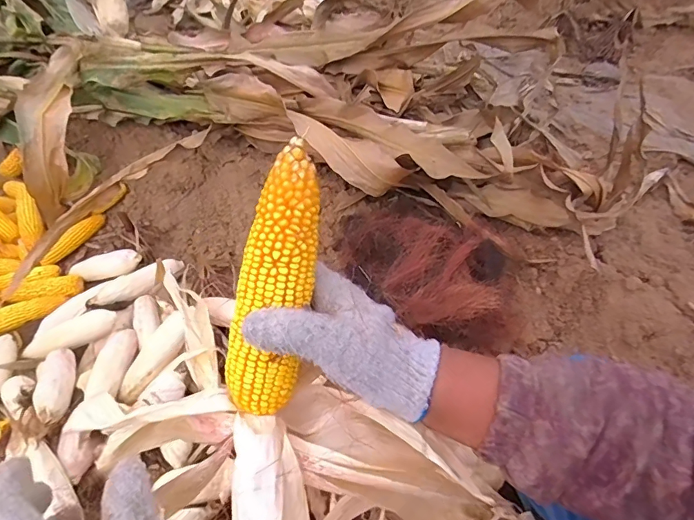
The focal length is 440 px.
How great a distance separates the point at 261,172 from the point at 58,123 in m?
0.471

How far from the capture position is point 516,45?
1.021 meters

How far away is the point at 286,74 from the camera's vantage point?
104.0 cm

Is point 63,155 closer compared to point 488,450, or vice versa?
point 488,450

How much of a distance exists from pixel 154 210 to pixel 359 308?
1.014m

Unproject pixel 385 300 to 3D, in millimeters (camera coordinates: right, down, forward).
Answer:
(67, 70, 762)

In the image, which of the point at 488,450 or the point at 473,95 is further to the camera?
the point at 473,95

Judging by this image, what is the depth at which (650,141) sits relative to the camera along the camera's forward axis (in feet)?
3.844

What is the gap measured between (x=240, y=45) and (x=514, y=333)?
100.6cm

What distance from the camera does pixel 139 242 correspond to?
106.3cm

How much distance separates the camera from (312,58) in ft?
3.660

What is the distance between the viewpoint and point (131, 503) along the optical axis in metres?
0.272

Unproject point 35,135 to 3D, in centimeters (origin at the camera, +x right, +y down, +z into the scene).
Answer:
(-71.6, -28.6, 100.7)

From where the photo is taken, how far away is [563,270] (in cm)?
85.9

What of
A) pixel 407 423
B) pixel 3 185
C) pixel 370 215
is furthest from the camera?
pixel 3 185

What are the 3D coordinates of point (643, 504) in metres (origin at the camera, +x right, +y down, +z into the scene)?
(0.192, 0.158, 0.284)

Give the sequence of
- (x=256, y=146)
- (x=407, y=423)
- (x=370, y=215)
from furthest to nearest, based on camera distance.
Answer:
1. (x=256, y=146)
2. (x=370, y=215)
3. (x=407, y=423)

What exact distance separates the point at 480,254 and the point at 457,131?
0.326 meters

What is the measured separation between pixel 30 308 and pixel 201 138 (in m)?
0.557

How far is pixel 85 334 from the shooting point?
0.894 metres

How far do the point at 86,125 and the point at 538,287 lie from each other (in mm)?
1310

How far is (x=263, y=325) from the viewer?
0.925 feet

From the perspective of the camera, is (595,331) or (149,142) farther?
(149,142)
